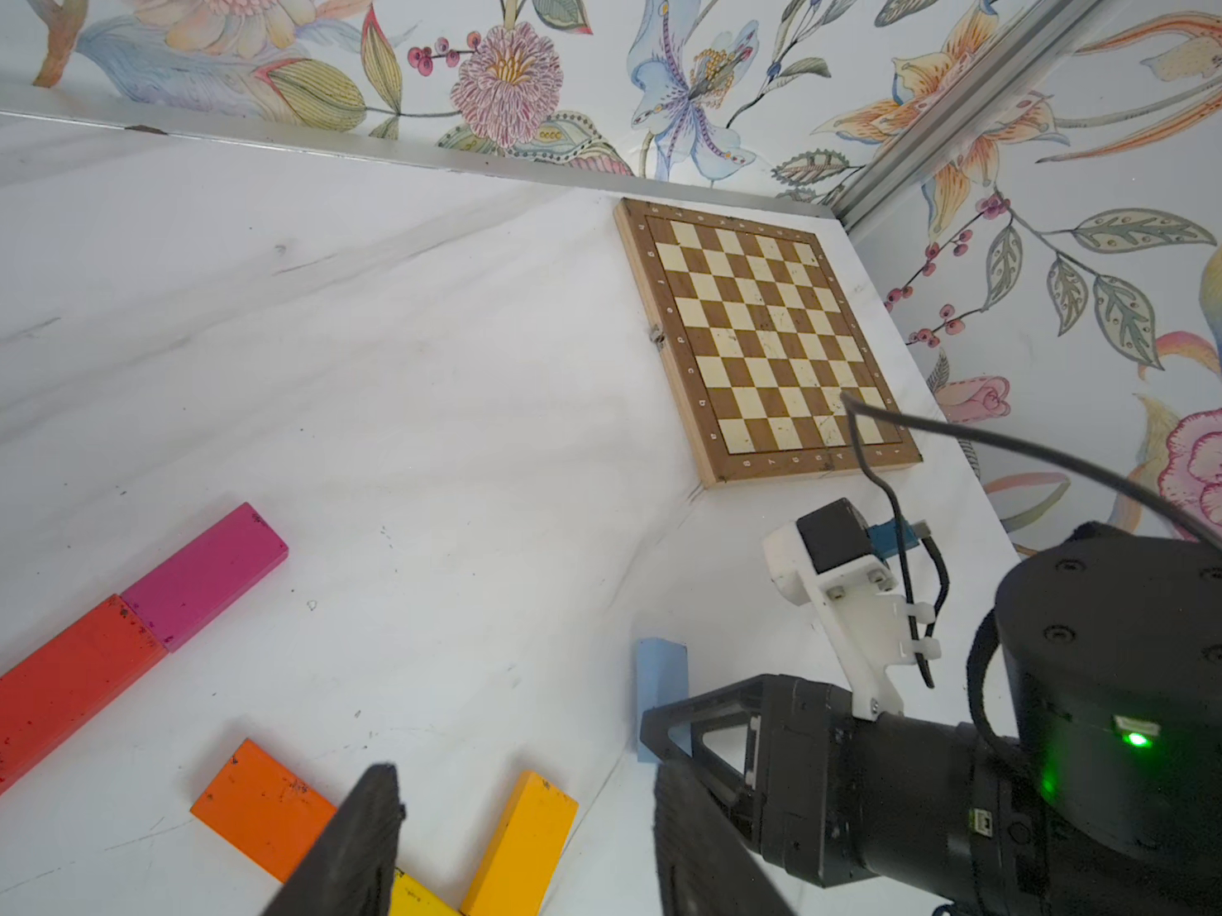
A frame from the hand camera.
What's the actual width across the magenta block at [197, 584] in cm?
3.0 centimetres.
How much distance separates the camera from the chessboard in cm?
45.8 centimetres.
